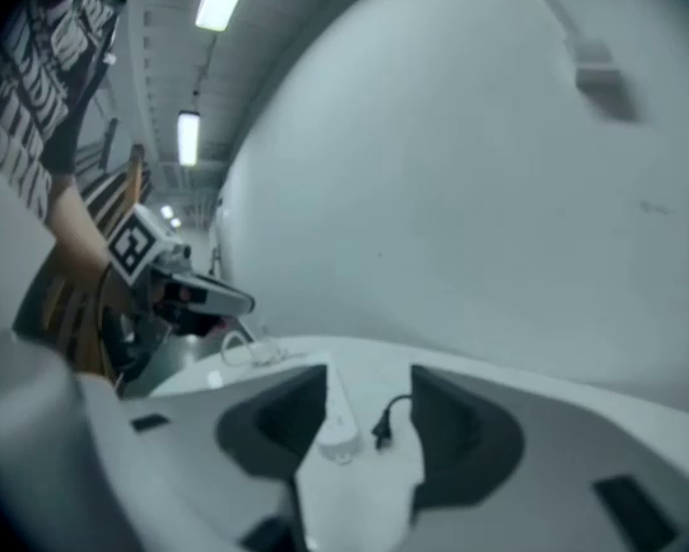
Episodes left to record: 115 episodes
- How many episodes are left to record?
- There are 115 episodes left to record.
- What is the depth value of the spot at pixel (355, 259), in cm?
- about 59 centimeters
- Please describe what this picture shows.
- A wide-angle view from a gripper shows a white table with a white power strip and a black plug between the grey jaws, beside a pale wall, while a person at the left holds another device bearing a black-and-white square marker.
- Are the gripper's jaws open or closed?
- The gripper's jaws are open.
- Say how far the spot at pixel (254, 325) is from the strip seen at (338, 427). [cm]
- about 184 centimeters
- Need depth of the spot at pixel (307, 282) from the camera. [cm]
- about 83 centimeters
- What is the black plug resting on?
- The black plug is resting on the white table, next to the white power strip.
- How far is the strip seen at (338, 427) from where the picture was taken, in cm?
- about 20 centimeters
